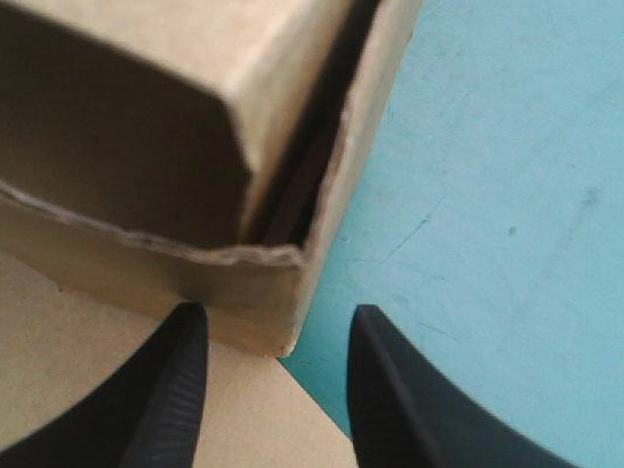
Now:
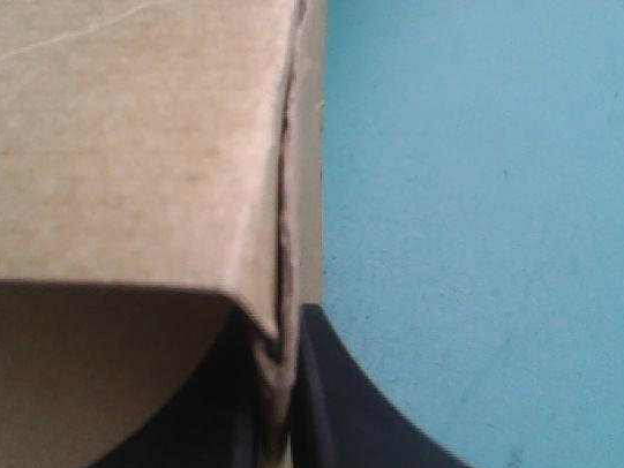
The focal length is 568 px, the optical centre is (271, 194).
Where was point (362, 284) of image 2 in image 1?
[458, 19]
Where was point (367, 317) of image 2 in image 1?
[458, 52]
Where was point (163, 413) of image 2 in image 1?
on the gripper
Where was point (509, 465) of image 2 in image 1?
[584, 203]
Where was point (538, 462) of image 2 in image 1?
[614, 204]
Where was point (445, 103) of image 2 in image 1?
out of view
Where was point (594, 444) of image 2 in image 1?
out of view
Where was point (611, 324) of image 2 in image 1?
out of view
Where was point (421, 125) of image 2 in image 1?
out of view
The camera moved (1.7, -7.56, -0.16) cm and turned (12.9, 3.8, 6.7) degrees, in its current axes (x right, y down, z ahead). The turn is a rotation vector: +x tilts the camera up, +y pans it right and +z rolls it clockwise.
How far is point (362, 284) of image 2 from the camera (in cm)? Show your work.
Same point in image 1: (458, 19)
Lens distortion: small
With the camera's turn undone = (458, 19) rotated by (-12.9, -3.8, -6.7) degrees = (397, 137)
Disparity in y = 137 − 284 = -147 px
Pixels from centre = 137 − 194 = -57 px
Depth = (focal length × move down − pixels from centre × move ahead) / disparity = (568 × (-7.56) − (-57) × (-0.16)) / (-147) = (-4294.08 − 9.12) / (-147) = -4303.2 / (-147) = 29.3 cm
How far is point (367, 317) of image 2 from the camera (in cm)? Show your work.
Same point in image 1: (458, 52)
Lens distortion: small
With the camera's turn undone = (458, 52) rotated by (-12.9, -3.8, -6.7) degrees = (402, 166)
Disparity in y = 166 − 317 = -151 px
Pixels from centre = 166 − 194 = -28 px
Depth = (focal length × move down − pixels from centre × move ahead) / disparity = (568 × (-7.56) − (-28) × (-0.16)) / (-151) = (-4294.08 − 4.48) / (-151) = -4298.56 / (-151) = 28.5 cm
